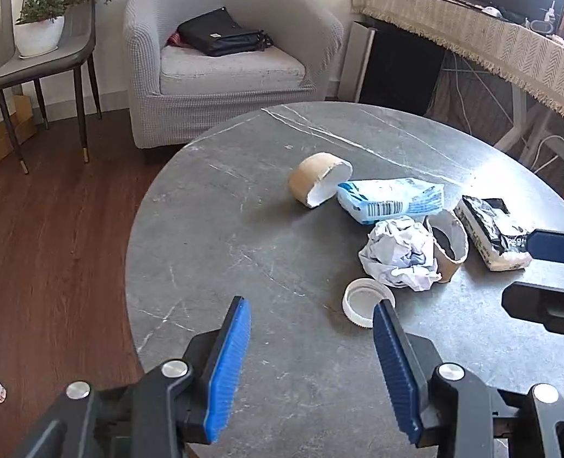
- is the surface at (183, 22) further away than 72 cm from cam
- Yes
- Which one is more distant from the lens: the surface at (212, 1) or the surface at (431, 140)?
- The surface at (212, 1)
- From where this photo was taken, how far away is the surface at (543, 231)?
- 14.0 cm
- How much distance separates the camera from the surface at (387, 327)?
- 9.9 cm
- What's the camera depth reading for the surface at (363, 245)?
- 23.7 cm
